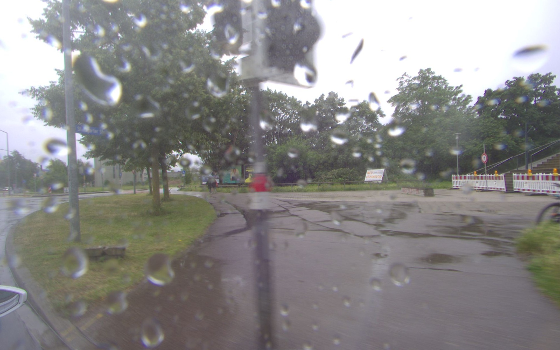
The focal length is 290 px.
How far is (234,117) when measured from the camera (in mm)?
10826

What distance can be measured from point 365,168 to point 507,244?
33.8 meters

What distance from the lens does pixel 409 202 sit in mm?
13496

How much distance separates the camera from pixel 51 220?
1060 cm

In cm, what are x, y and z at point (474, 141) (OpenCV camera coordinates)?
(2335, -443, 3436)

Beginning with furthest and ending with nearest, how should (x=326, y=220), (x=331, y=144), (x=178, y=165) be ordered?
1. (x=331, y=144)
2. (x=178, y=165)
3. (x=326, y=220)

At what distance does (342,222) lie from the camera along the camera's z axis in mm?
8485

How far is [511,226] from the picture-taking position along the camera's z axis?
717cm

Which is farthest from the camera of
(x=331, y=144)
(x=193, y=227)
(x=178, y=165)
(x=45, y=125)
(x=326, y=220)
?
(x=331, y=144)

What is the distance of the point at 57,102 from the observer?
11.2m

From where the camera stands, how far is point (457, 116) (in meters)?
36.0

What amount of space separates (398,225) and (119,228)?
27.3 ft

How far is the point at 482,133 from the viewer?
3481cm

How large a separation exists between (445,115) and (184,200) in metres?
35.7

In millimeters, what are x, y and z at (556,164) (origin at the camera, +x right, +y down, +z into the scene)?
(17958, -1025, 18605)

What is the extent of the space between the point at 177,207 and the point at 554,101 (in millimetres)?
47423

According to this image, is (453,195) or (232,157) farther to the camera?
(232,157)

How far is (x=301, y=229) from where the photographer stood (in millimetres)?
7679

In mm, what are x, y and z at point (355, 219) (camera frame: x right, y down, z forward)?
(2386, 1178, 9051)

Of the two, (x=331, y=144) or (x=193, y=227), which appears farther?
(x=331, y=144)

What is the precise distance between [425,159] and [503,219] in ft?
112

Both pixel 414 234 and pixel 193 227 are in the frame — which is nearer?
pixel 414 234

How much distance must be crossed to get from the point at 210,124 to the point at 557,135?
143ft
